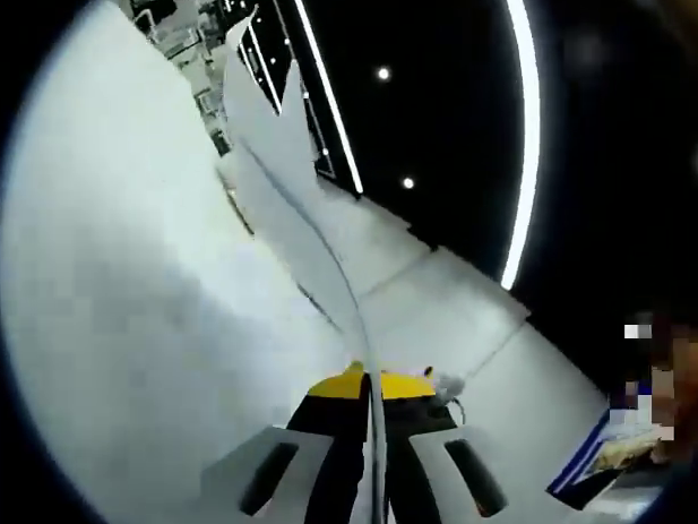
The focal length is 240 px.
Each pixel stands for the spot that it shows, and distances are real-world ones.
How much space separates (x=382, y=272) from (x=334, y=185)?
3466mm

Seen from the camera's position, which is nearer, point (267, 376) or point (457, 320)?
point (267, 376)

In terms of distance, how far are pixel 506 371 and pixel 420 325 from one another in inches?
45.50

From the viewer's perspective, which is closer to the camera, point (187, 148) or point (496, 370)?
point (187, 148)

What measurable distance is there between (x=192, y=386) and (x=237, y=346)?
10.0cm

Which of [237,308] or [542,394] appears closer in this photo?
[237,308]

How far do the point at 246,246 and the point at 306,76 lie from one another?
5.161 metres

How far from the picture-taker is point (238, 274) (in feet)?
1.169

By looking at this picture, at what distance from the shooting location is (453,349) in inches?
90.46

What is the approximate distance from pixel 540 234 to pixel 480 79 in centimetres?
169.6

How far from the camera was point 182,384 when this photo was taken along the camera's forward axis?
99 mm

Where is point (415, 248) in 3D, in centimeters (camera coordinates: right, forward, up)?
(102.8, 358.5, 21.0)

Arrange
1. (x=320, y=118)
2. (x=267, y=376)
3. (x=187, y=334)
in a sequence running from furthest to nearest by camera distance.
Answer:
1. (x=320, y=118)
2. (x=267, y=376)
3. (x=187, y=334)

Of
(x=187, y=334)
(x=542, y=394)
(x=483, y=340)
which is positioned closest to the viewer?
(x=187, y=334)

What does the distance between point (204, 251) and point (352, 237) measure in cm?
392.7

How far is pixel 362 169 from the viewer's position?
4446 millimetres

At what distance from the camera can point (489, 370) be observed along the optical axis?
197.0 centimetres

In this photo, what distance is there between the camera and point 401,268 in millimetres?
3360

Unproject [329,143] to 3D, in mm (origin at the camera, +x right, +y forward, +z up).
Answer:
(-477, 5027, 2735)

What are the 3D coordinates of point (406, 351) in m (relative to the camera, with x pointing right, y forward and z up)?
(0.625, 2.447, -0.986)

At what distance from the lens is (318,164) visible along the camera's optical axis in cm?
611.3

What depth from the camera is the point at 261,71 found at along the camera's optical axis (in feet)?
14.230

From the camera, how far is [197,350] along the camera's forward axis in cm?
13.6
